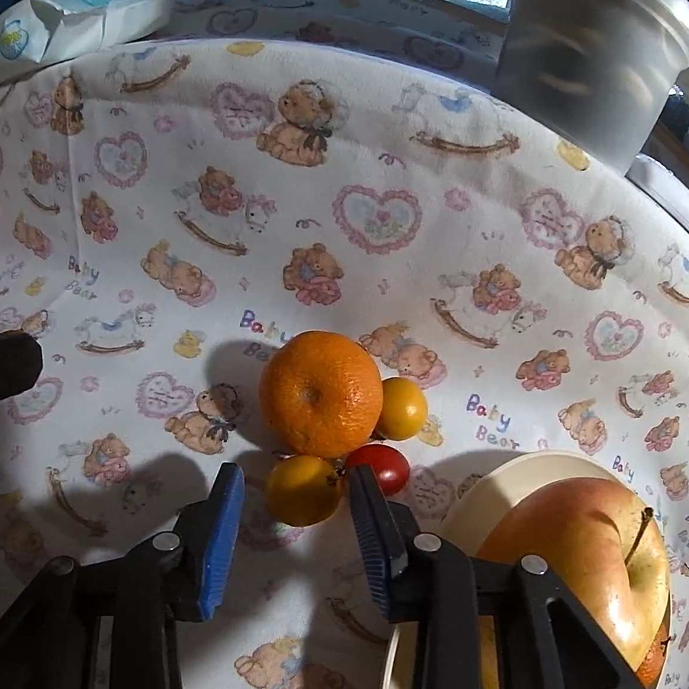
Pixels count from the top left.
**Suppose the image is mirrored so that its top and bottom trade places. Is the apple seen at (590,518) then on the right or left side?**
right

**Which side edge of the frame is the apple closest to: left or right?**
right

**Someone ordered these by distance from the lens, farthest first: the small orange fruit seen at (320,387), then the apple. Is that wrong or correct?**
correct

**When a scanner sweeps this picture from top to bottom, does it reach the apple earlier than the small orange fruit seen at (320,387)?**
no

